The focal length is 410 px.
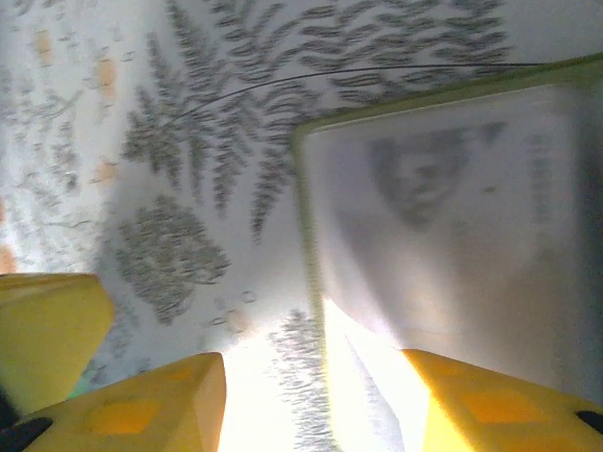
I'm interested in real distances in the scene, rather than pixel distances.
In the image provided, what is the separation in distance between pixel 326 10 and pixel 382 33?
0.062 ft

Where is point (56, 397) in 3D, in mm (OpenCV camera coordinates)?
(-63, 44, 105)

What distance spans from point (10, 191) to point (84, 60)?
126 millimetres

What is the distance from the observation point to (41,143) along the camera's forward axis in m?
0.22

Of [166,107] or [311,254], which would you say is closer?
[311,254]

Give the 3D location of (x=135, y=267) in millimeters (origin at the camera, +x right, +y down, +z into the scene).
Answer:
(-77, 19, 189)

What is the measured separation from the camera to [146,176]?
17.2cm

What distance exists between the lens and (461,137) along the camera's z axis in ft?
0.28

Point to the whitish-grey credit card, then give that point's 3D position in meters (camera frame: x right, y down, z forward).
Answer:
[448, 229], at (0.033, 0.001, 0.090)

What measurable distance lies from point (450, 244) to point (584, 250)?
0.082 feet

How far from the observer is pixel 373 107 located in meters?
0.11

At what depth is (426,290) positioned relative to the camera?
0.314 ft

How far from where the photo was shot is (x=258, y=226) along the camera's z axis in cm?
13.9

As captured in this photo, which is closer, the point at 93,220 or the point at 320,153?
the point at 320,153

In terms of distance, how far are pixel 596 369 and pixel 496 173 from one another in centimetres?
4.3

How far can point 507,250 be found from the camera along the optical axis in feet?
0.27

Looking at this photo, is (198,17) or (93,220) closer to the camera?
(198,17)

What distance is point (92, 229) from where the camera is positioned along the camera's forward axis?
8.14 inches
